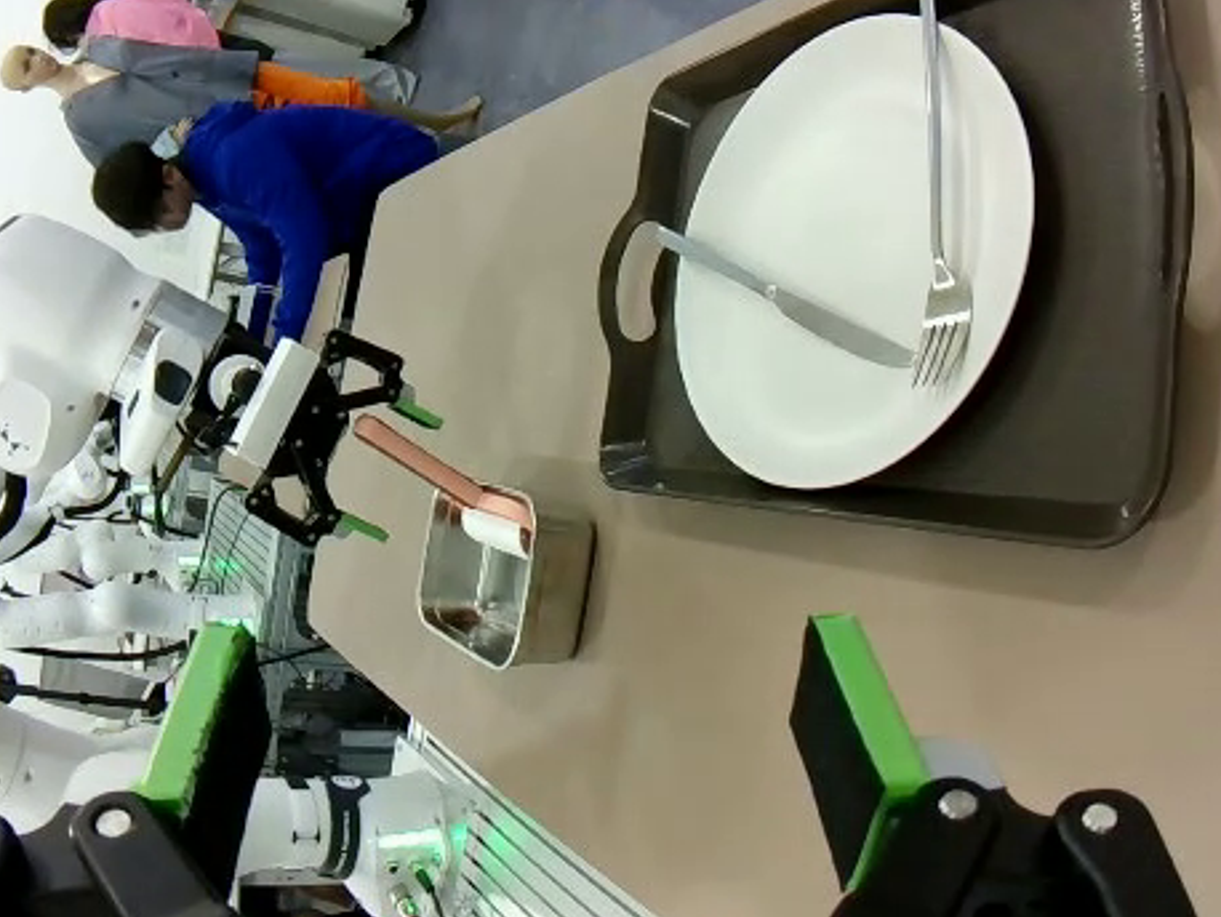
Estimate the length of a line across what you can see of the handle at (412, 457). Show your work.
True size ~ 10.5 cm
Opposite edges: (359, 422), (479, 501)
Apparent size = sqrt((479 - 359)**2 + (501 - 422)**2) = 144 px
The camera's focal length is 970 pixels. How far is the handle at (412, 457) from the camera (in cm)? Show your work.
Distance = focal length * true size / apparent size = 970 * 10.5 / 144 = 70.7 cm
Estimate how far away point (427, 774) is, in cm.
114.5
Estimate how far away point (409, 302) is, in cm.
111.2
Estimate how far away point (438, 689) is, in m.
0.856
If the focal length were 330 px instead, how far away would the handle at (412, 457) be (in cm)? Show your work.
Distance = focal length * true size / apparent size = 330 * 10.5 / 144 = 24.1 cm
